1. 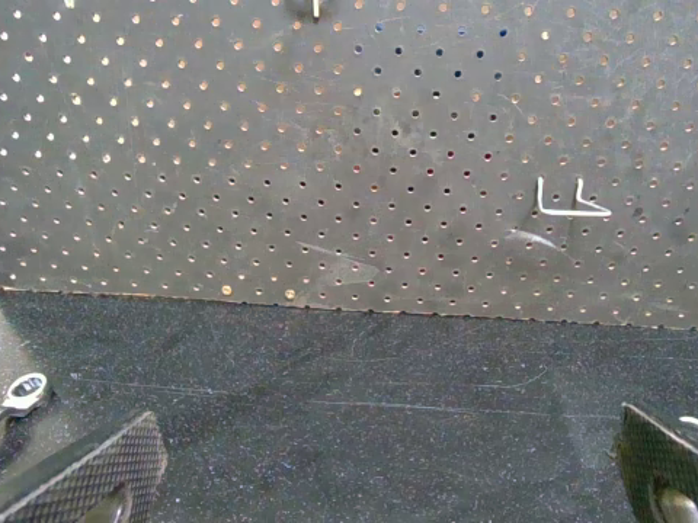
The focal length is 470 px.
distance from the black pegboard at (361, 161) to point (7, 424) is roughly 27 cm
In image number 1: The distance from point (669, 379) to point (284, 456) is 26 cm.
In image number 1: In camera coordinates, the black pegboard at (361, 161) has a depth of 33 cm.
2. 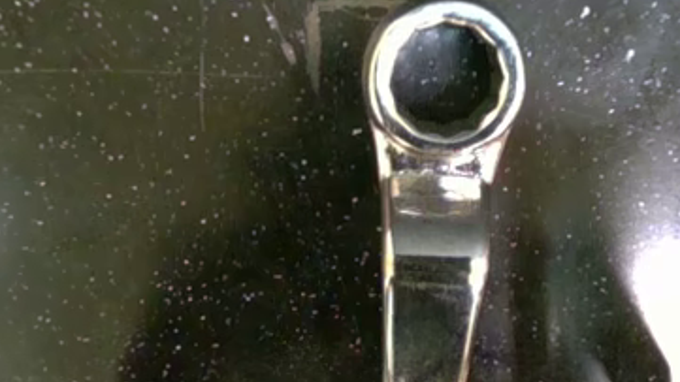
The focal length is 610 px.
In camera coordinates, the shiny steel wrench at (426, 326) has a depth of 9 cm.
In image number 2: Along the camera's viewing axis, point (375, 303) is 10 cm out.
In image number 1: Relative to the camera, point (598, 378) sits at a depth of 31 cm.
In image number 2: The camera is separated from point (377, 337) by 10 cm.
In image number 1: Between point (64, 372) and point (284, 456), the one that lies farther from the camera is point (64, 372).
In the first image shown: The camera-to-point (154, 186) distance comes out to 35 cm.
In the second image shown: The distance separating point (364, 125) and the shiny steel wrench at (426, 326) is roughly 3 cm.
